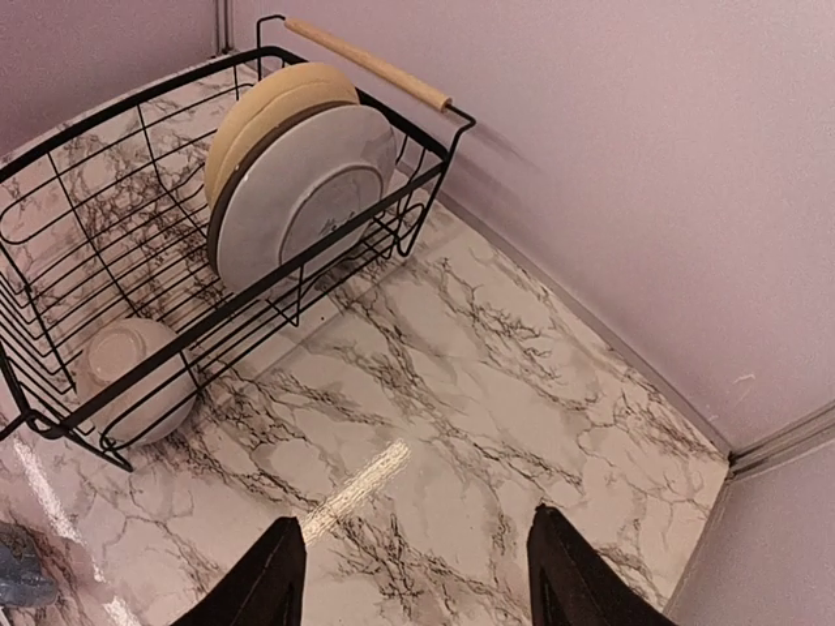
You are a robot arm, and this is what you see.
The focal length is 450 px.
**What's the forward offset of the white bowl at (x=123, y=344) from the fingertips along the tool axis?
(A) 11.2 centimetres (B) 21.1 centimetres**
B

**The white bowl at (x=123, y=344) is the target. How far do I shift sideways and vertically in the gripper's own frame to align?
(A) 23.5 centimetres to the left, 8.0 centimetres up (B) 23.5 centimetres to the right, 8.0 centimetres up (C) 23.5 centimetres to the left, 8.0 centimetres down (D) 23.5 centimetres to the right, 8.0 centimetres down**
C

